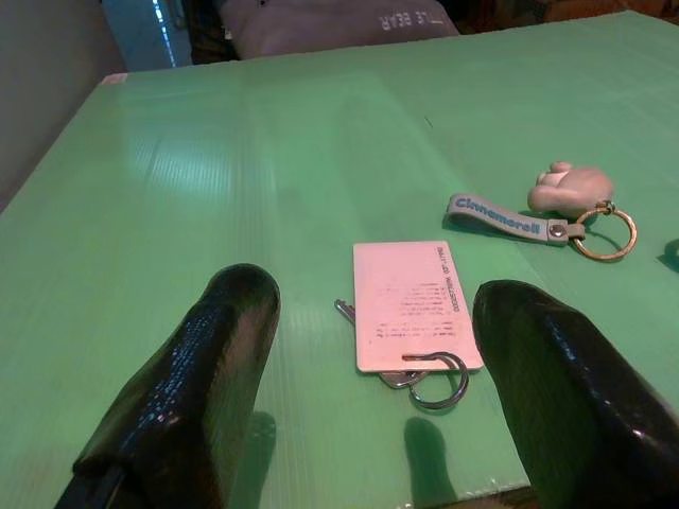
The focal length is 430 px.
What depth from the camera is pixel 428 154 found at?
12.01 inches

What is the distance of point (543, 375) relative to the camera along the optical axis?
0.072m

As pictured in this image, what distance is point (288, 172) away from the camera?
0.956 ft

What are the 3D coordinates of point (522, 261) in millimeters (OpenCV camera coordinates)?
(93, 4, 221)

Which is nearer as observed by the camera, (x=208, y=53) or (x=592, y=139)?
(x=592, y=139)

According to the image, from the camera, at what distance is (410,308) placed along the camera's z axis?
7.61 inches

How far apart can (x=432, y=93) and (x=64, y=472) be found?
369mm

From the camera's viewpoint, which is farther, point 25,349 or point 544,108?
point 544,108

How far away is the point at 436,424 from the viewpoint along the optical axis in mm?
158

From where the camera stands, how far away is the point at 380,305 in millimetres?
195

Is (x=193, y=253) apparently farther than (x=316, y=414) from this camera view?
Yes

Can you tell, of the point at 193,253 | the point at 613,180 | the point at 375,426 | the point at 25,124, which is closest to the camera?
the point at 375,426

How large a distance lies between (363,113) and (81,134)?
229mm

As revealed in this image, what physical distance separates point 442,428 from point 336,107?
0.288 meters

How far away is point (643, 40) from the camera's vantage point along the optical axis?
1.555 feet

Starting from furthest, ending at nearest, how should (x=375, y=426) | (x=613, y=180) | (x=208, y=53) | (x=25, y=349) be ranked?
(x=208, y=53) > (x=613, y=180) > (x=25, y=349) > (x=375, y=426)

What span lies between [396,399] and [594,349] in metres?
0.109

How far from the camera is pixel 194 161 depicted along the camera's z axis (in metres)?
0.308

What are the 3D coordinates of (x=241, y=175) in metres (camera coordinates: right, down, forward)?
(-0.068, -0.052, 0.291)

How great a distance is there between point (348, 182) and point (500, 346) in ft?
0.663

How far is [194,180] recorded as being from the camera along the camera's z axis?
0.287 meters

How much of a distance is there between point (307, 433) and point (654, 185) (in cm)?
26.1

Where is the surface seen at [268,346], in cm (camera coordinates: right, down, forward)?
(-1.7, 2.2, 10.3)
